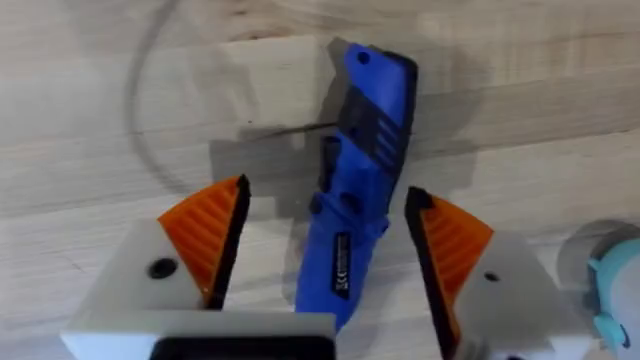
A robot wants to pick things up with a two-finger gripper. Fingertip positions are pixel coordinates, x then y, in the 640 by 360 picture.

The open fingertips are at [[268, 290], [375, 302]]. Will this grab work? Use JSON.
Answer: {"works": false, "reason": "slips"}

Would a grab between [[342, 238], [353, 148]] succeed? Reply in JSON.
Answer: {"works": false, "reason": "too_narrow"}

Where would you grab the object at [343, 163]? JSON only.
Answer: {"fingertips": [[295, 182], [399, 195]]}

